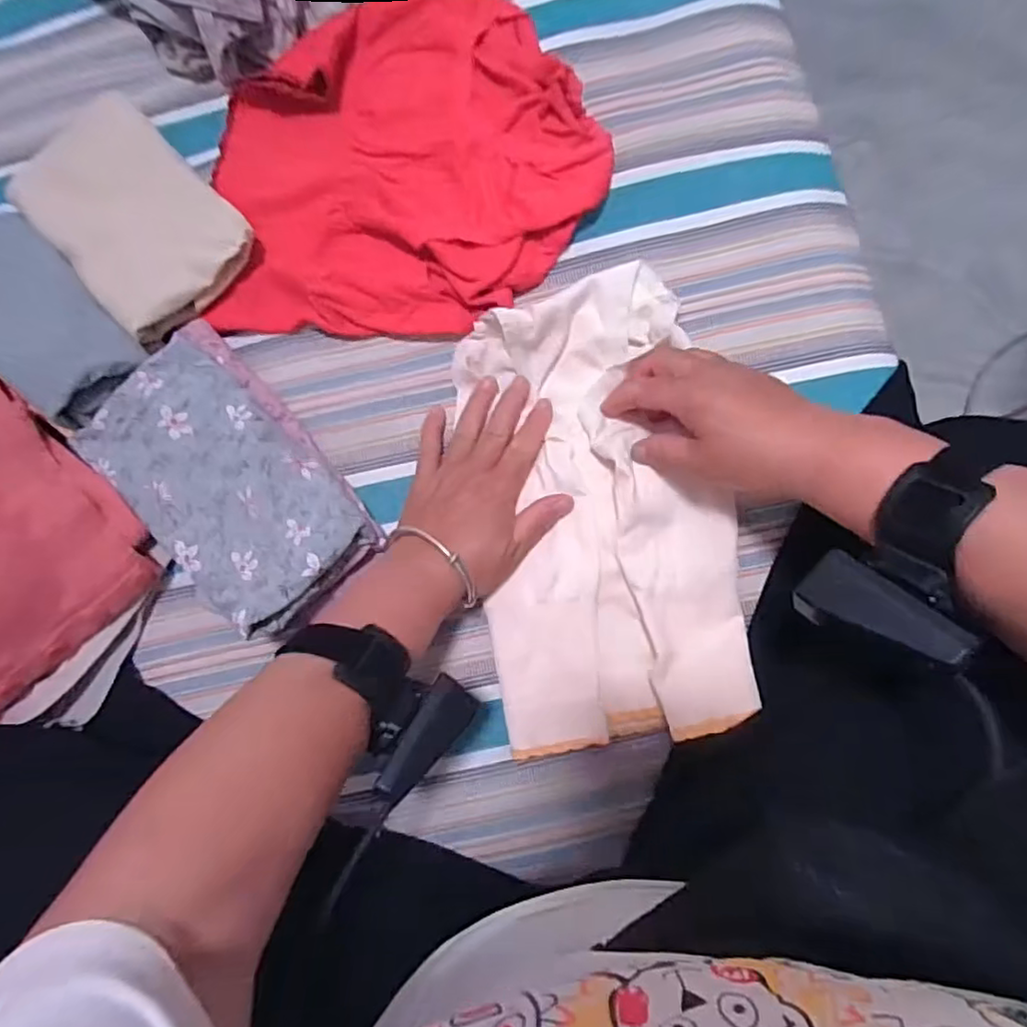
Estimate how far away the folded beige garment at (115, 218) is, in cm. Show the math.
Opposite edges: (56, 134), (215, 299)
Physical size ≈ 17.0 cm
Size in pixels = √((215 − 56)² + (299 − 134)²) = 229 px
Focal length ≈ 630 px
Distance = focal length × physical size ÷ size in pixels = 630 × 17.0 ÷ 229 = 46.8 cm
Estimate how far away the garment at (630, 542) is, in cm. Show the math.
Opposite edges: (614, 266), (681, 741)
Physical size ≈ 32.2 cm
Size in pixels = √((681 − 614)² + (741 − 266)²) = 480 px
Distance = focal length × physical size ÷ size in pixels = 630 × 32.2 ÷ 480 = 42.3 cm
